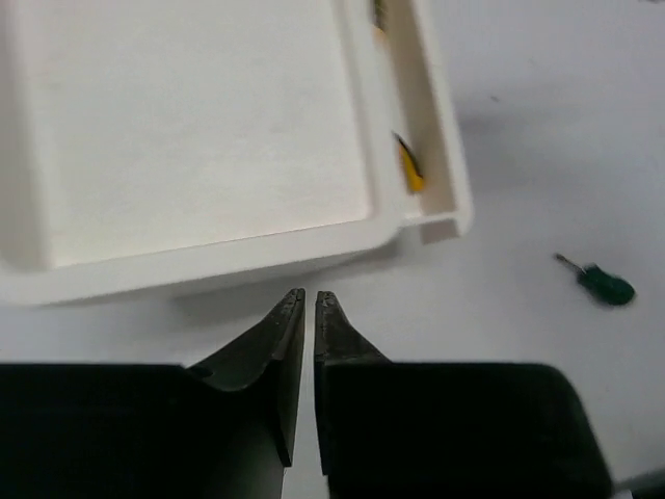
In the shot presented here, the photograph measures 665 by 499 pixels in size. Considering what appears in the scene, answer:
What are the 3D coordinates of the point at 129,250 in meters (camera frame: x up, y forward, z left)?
(0.002, 0.194, 0.093)

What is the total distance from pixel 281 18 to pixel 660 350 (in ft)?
1.881

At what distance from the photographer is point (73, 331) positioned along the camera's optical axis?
1.363 ft

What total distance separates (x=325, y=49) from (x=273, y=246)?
4.36 inches

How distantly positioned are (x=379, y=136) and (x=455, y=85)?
341 millimetres

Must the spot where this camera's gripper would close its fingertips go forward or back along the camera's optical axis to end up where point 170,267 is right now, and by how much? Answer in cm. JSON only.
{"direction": "forward", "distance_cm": 2.8}

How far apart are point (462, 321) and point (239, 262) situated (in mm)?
350

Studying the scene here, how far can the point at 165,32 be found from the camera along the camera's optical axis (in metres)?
0.209

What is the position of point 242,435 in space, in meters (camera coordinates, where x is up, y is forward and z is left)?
(-0.023, 0.051, 0.010)

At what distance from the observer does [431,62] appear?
0.313 meters

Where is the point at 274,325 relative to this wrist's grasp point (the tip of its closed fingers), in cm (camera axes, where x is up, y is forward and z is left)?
(-0.2, -4.3, 0.8)

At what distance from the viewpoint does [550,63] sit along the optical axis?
0.508m

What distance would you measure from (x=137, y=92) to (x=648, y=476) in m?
0.653

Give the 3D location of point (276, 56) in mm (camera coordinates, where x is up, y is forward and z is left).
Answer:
(104, 215, 25)

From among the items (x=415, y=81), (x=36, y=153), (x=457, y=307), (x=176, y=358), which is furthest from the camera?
(x=457, y=307)

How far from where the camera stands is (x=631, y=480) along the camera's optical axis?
1.567 feet

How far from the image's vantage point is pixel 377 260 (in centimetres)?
46.0

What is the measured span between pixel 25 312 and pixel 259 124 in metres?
0.360

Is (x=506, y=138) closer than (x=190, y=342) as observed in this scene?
No

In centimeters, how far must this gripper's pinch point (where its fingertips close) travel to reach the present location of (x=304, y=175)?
8.4

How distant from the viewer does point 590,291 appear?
0.489m

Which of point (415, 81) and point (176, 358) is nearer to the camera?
point (415, 81)

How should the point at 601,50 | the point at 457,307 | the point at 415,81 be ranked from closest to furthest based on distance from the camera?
1. the point at 415,81
2. the point at 457,307
3. the point at 601,50

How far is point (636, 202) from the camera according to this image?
1.665 ft

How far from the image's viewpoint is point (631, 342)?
0.492 metres

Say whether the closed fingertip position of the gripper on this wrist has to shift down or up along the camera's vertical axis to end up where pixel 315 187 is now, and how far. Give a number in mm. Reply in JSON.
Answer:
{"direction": "up", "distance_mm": 51}

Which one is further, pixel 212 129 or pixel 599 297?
pixel 599 297
